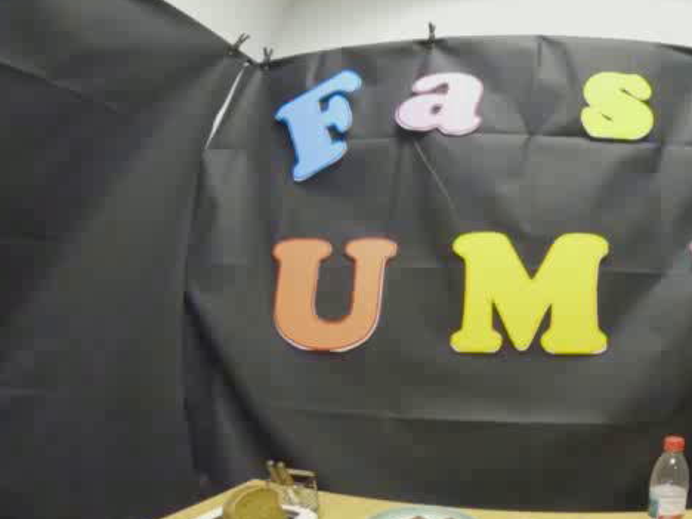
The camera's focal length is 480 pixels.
Query: What distance separates the spot at 272,297 from the camera? Spell it out.
Result: one hundred twenty-four centimetres
Query: Can you tell how far the spot at 496,163 is from the camera? Spell it out.
Result: one hundred twelve centimetres
Query: So how far away from us is the spot at 441,178 in this picture? Spell it out.
Result: one hundred seventeen centimetres
Query: The spot at 648,153 — depth? Spell it out.
Result: ninety-eight centimetres
Query: What depth does the camera see the spot at 324,336 at? Spell it out.
Result: one hundred sixteen centimetres
Query: Along the viewing direction, how far away is the spot at 281,312? Spell it out.
Result: one hundred twenty-one centimetres
Query: Quick check: how far is the spot at 272,297 from the spot at 441,178? Spell it out.
Result: fifty-four centimetres
